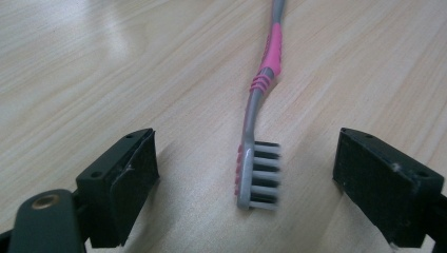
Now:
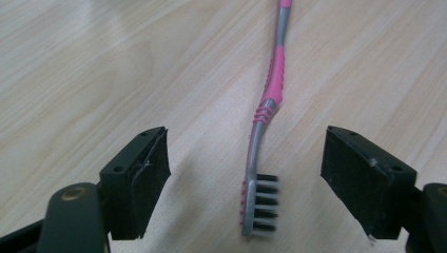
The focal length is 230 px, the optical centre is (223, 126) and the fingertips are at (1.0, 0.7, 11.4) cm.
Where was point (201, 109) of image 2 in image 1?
[195, 82]
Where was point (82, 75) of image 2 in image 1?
[72, 51]
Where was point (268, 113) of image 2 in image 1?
[266, 82]
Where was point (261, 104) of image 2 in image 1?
[258, 73]
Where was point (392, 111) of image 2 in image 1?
[397, 87]
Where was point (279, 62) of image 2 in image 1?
[277, 36]
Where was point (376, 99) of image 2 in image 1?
[379, 76]
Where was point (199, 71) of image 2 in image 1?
[194, 49]
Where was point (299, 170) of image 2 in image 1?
[302, 141]
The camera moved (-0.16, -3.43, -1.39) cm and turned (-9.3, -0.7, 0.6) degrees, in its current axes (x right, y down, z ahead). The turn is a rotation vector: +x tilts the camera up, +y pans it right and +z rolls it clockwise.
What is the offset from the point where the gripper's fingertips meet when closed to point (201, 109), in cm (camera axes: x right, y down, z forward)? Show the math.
In image 1: (195, 82)
Lens distortion: small
With the camera's turn undone = (195, 82) rotated by (9.3, 0.7, -0.6) degrees = (196, 42)
Parallax in y = 42 - 109 = -67 px
Pixels from centre = 42 - 126 = -84 px
Depth = (focal length × move down - pixels from centre × move ahead) / parallax = (230 × (-3.43) - (-84) × (-1.39)) / (-67) = (-788.9 - 116.76) / (-67) = -905.66 / (-67) = 13.5 cm
Right of the camera = (x - centre x) × depth / focal length = (201 - 223) × 13.5 / 230 = -1.3 cm
Down from the camera = (y - centre y) × depth / focal length = (109 - 126) × 13.5 / 230 = -1.0 cm
Offset = (right, down, depth) - fingertips = (-1.3, -1.0, 13.5) - (1.0, 0.7, 11.4) = (-2.3, -1.7, 2.1) cm
Would the fingertips close on that exact spot? no
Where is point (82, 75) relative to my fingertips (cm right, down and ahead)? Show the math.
In image 1: (72, 51)
Lens distortion: small
With the camera's turn undone = (72, 51) rotated by (9.3, 0.7, -0.6) degrees = (65, 10)
Parallax in y = 10 - 75 = -65 px
Pixels from centre = 10 - 126 = -116 px
Depth = (focal length × move down - pixels from centre × move ahead) / parallax = (230 × (-3.43) - (-116) × (-1.39)) / (-65) = (-788.9 - 161.24) / (-65) = -950.14 / (-65) = 14.6 cm
Right of the camera ≈ -9.1 cm
Down from the camera ≈ -3.3 cm
Offset = (right, down, depth) - fingertips = (-9.1, -3.3, 14.6) - (1.0, 0.7, 11.4) = (-10.1, -4.0, 3.2) cm
Would the fingertips close on that exact spot? no
